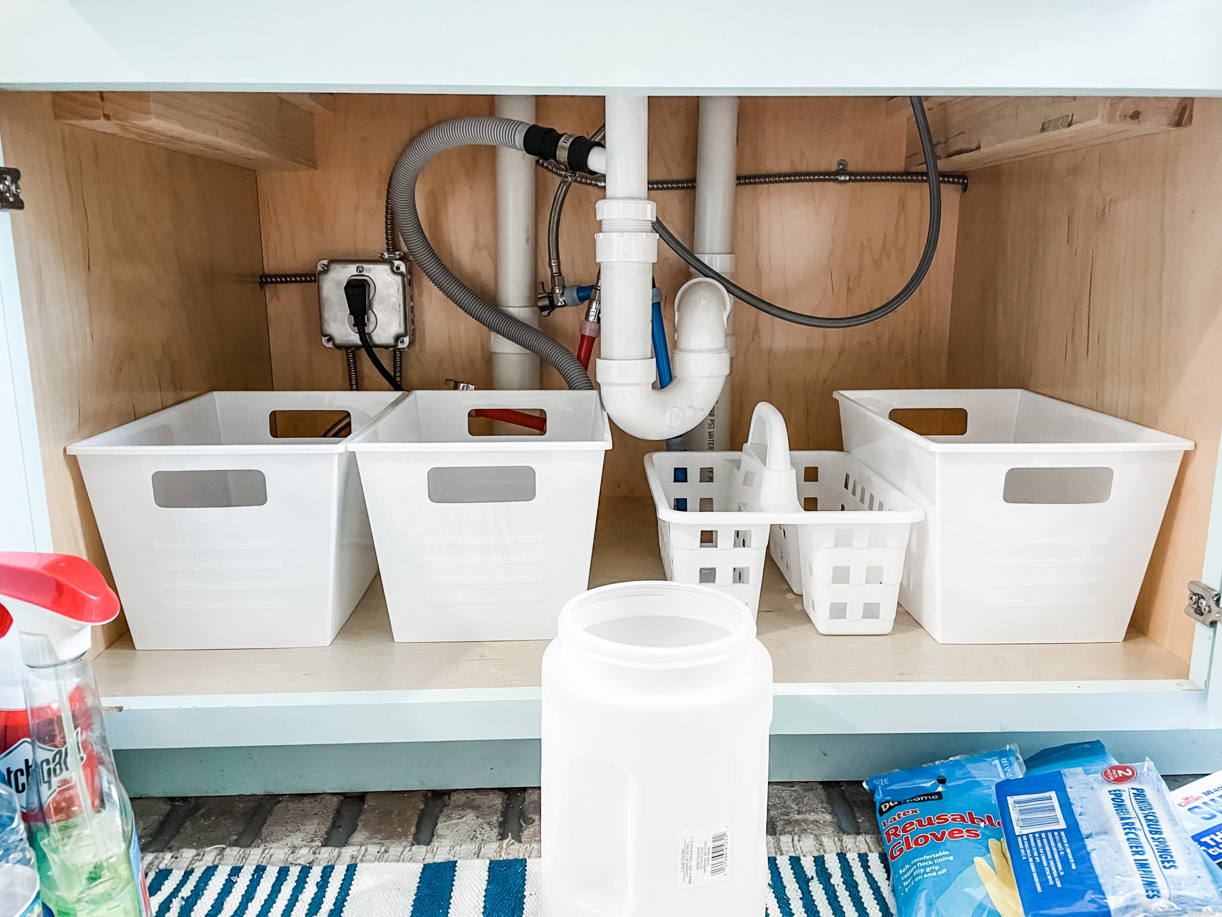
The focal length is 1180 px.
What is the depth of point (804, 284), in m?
1.367
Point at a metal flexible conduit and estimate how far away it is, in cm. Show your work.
Location: (770, 177)
Opposite edges: (535, 163), (964, 177)
Size in pixels = sqrt((964 - 535)^2 + (177 - 163)^2) = 429 px
Actual size ≈ 48.2 cm
Depth = focal length * actual size / size in pixels = 1180 * 48.2 / 429 = 132.6 cm
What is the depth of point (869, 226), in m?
1.358
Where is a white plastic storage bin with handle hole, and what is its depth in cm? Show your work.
Location: (1018, 509)
Opposite edges: (842, 421), (1142, 572)
Size in pixels = sqrt((1142 - 842)^2 + (572 - 421)^2) = 336 px
Actual size ≈ 28.9 cm
Depth = focal length * actual size / size in pixels = 1180 * 28.9 / 336 = 101.5 cm
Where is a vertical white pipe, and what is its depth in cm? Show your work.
Location: (716, 237)
Opposite edges: (714, 450), (719, 95)
Size in pixels = sqrt((719 - 714)^2 + (450 - 95)^2) = 355 px
Actual size ≈ 37.7 cm
Depth = focal length * actual size / size in pixels = 1180 * 37.7 / 355 = 125.3 cm
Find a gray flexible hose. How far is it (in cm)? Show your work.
Location: (434, 262)
Opposite edges: (422, 132), (568, 387)
Size in pixels = sqrt((568 - 422)^2 + (387 - 132)^2) = 294 px
Actual size ≈ 31.5 cm
Depth = focal length * actual size / size in pixels = 1180 * 31.5 / 294 = 126.4 cm
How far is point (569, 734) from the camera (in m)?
0.763
